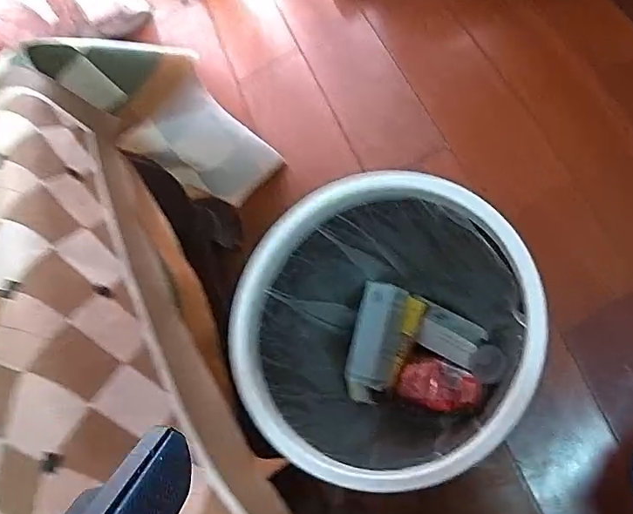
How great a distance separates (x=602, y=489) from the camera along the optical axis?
20.65 inches

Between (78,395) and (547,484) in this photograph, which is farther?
(547,484)

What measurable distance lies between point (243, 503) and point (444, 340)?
0.308 meters

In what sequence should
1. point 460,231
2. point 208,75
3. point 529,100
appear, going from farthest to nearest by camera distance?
point 208,75
point 529,100
point 460,231

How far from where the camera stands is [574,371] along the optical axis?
1.894 ft

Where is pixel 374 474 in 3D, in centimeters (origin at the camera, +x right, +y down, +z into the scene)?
(3.9, 16.0, 37.4)

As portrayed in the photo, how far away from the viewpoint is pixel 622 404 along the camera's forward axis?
1.785 feet

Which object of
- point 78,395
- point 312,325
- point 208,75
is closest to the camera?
point 78,395

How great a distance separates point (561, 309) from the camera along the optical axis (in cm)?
60.3

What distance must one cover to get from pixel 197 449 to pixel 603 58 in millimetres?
733

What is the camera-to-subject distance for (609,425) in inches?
21.40

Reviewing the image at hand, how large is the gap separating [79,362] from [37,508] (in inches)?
3.87

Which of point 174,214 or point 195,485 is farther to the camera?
point 174,214

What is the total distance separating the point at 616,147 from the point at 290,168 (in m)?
0.467

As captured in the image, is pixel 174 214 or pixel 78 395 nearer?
pixel 78 395

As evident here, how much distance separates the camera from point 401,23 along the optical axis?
0.812 metres

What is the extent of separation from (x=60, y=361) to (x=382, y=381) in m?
0.355

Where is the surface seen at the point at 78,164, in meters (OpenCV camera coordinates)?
(-0.216, -0.083, 0.446)

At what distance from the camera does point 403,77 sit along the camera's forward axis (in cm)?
77.8

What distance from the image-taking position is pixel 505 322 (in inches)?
18.46

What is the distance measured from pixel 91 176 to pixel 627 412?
62.9 centimetres

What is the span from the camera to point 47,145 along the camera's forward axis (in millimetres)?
410

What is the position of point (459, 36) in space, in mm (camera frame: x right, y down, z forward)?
(211, -346, 768)
